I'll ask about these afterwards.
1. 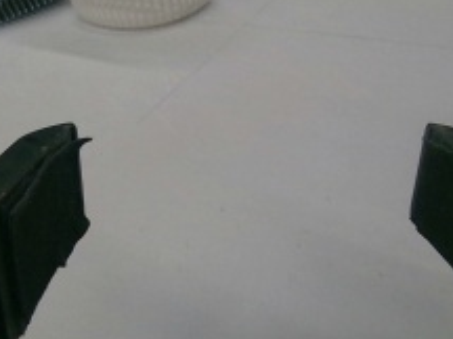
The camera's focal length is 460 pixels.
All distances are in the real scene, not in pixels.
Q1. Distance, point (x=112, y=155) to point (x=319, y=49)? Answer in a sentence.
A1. The direct distance between point (x=112, y=155) and point (x=319, y=49) works out to 15.4 cm.

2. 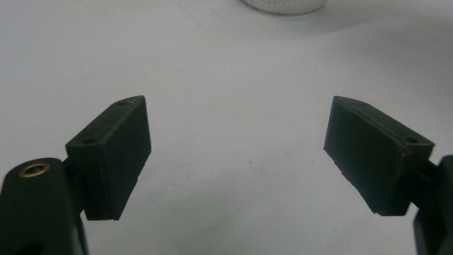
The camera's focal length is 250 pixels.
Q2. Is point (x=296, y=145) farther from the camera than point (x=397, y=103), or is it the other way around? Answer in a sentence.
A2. Depth comparison of point (x=296, y=145) and point (x=397, y=103): the farther is point (x=397, y=103).

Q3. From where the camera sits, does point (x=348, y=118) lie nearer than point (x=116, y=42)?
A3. Yes

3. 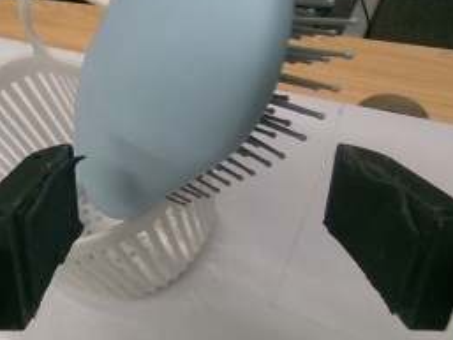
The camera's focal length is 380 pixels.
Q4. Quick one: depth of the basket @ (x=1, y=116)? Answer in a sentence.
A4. From the lens, the basket @ (x=1, y=116) is about 20.9 cm away.

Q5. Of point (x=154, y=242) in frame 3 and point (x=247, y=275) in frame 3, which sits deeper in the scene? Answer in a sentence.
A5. Between point (x=154, y=242) in frame 3 and point (x=247, y=275) in frame 3, the greater distance from the camera belongs to point (x=247, y=275) in frame 3.

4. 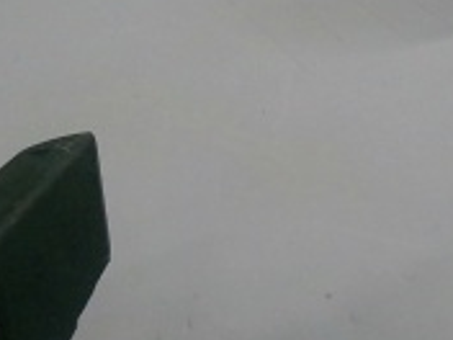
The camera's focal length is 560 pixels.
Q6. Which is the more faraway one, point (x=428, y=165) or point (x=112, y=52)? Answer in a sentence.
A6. Of point (x=428, y=165) and point (x=112, y=52), the one sitting further away is point (x=112, y=52).

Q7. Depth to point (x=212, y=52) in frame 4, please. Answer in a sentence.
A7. In camera coordinates, point (x=212, y=52) in frame 4 has a depth of 25.6 cm.

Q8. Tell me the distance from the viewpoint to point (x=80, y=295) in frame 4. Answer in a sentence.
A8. The distance between the camera and point (x=80, y=295) in frame 4 comes out to 9.8 cm.

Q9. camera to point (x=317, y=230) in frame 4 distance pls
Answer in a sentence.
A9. The estimated depth of point (x=317, y=230) in frame 4 from the camera is 18.4 cm.

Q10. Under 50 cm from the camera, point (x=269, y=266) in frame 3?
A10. Yes

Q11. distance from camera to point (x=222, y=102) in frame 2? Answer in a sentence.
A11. Measured from the camera, point (x=222, y=102) in frame 2 is 19.9 cm away.

